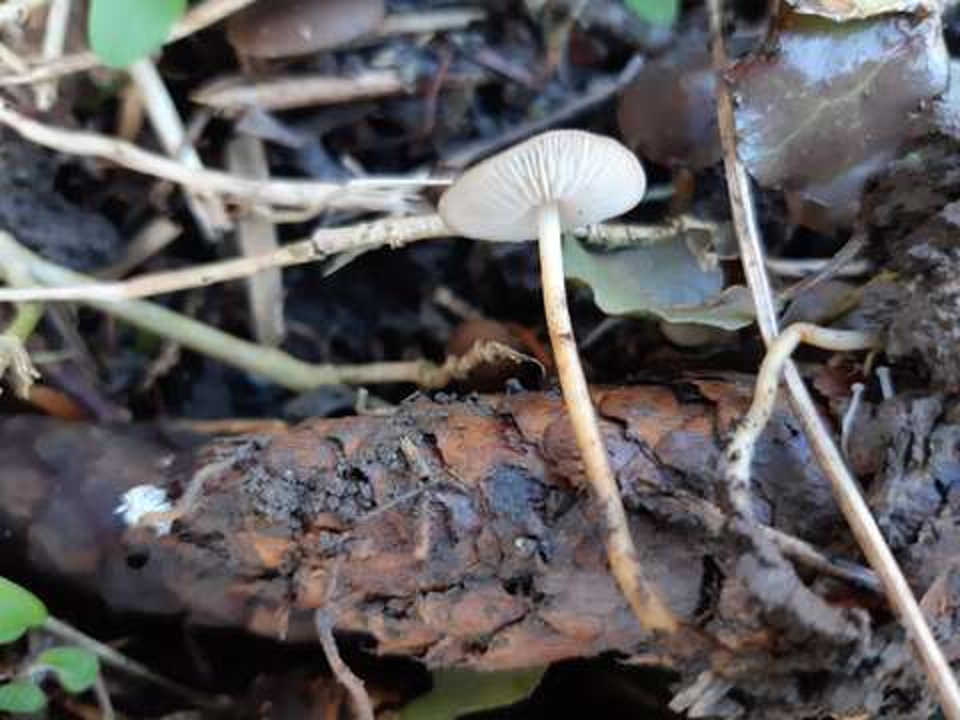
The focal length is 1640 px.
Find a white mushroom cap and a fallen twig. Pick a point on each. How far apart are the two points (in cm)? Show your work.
White mushroom cap: at (545, 183), depth ≈ 16.0 cm
Fallen twig: at (769, 401), depth ≈ 15.6 cm
Offset in the image plane ≈ 3.0 cm
Depth offset = 16.0 − 15.6 = 0.4 cm
Distance = √(offset in the image plane² + depth offset²) = √(3.0² + 0.4²) = 3.0 cm
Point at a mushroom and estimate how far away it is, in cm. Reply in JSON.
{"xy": [549, 211], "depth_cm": 16.7}
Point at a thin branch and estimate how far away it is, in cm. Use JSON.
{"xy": [299, 91], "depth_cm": 19.4}
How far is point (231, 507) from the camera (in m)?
0.16
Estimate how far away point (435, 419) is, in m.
0.16
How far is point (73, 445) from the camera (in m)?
0.17
